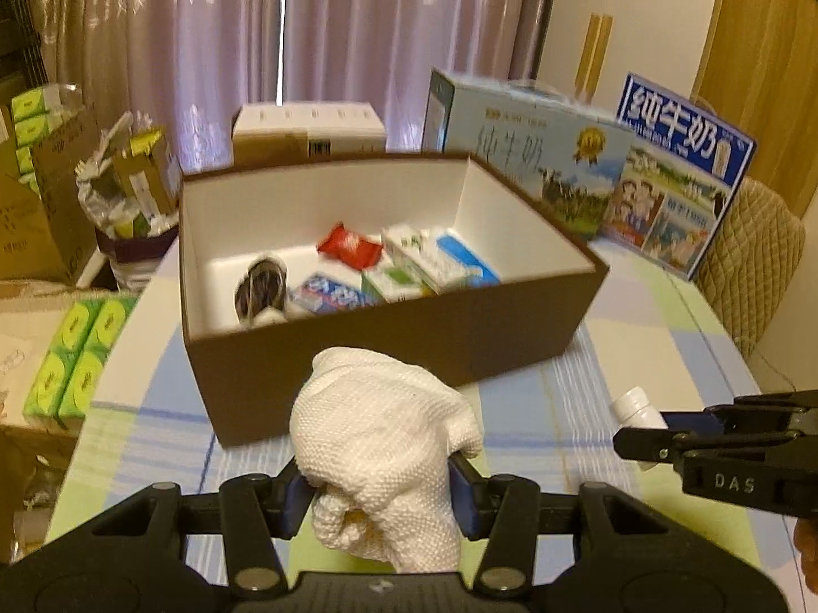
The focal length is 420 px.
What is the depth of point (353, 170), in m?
0.44
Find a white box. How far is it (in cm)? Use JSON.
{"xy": [296, 130], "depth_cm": 42.6}
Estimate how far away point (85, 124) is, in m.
0.82
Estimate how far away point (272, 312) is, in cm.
37.2
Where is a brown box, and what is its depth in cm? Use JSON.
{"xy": [468, 336], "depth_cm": 31.8}
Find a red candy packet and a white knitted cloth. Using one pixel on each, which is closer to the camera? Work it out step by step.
Red candy packet: at (343, 244), depth ≈ 46.0 cm
White knitted cloth: at (374, 427), depth ≈ 12.4 cm
Compare the depths: 12.4 < 46.0
Closer: white knitted cloth
